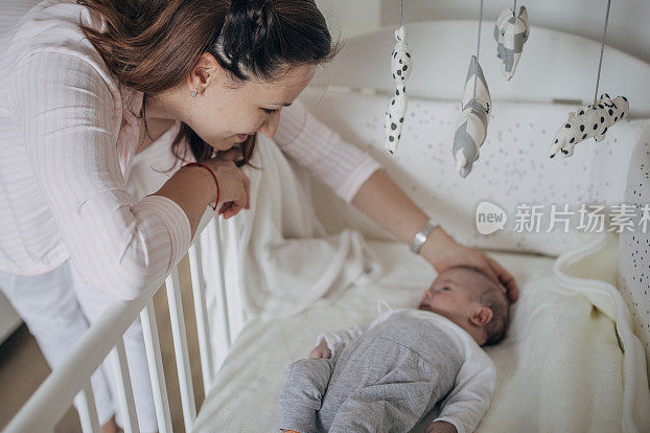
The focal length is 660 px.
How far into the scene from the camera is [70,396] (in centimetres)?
67

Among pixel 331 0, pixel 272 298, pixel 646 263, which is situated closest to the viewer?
pixel 646 263

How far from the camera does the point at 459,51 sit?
4.73 feet

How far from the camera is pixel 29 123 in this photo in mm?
755

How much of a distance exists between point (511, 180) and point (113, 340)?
3.12 feet

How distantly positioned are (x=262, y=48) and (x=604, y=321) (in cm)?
78

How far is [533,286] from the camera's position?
1287 mm

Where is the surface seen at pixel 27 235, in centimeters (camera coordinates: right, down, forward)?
(-46, 3, 102)

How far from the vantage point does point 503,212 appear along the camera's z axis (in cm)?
146

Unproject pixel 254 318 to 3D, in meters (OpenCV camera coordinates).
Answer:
(-0.14, 0.20, 1.30)

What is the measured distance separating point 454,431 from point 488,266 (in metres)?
0.40

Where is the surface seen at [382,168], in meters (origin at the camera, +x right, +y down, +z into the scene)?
(0.12, -0.10, 1.39)

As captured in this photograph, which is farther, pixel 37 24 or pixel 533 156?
pixel 533 156

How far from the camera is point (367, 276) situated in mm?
1392

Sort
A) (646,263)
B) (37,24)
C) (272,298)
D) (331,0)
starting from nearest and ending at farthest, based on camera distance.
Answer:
(37,24), (646,263), (272,298), (331,0)

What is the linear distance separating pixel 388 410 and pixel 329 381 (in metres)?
0.12

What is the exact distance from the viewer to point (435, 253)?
1.31 metres

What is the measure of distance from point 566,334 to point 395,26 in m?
0.77

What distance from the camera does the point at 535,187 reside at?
4.66ft

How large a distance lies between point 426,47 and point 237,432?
893 mm

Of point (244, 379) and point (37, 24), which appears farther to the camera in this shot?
point (244, 379)

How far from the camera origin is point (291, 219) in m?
1.42

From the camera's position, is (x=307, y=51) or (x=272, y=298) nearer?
(x=307, y=51)
